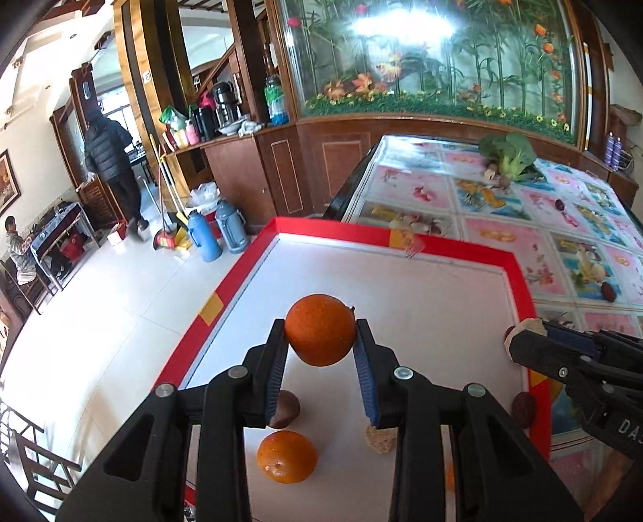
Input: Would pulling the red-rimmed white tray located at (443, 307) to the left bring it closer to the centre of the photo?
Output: yes
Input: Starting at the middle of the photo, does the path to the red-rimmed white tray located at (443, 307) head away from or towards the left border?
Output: away from
